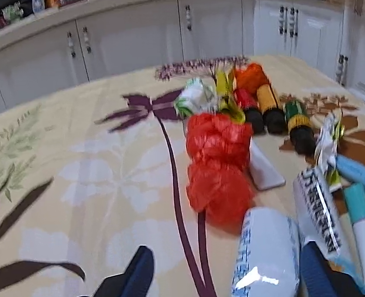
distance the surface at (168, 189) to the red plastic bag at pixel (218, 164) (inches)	2.1
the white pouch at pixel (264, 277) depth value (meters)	0.112
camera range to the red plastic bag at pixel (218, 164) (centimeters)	17.7
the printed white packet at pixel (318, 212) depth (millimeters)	130
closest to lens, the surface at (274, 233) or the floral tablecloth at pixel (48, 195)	surface at (274, 233)
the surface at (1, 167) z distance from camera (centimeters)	28.7
